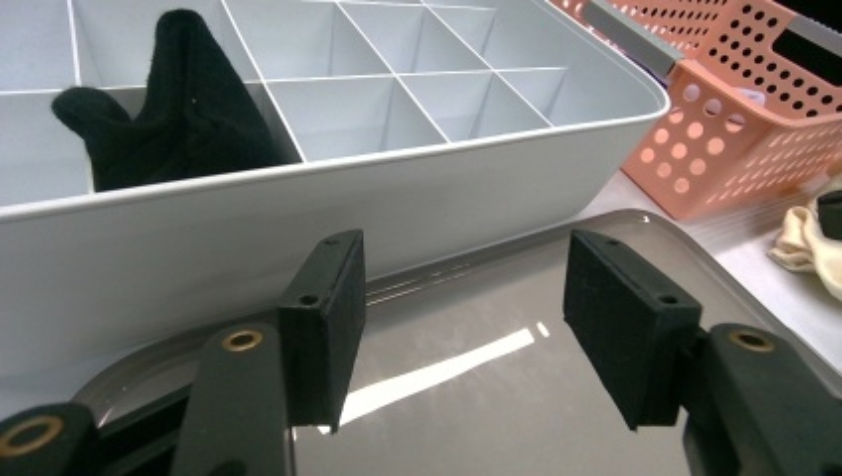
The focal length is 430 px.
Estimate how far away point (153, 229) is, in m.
0.108
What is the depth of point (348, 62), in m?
0.245
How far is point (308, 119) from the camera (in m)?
0.199
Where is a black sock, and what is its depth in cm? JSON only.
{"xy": [167, 110], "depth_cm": 12.5}
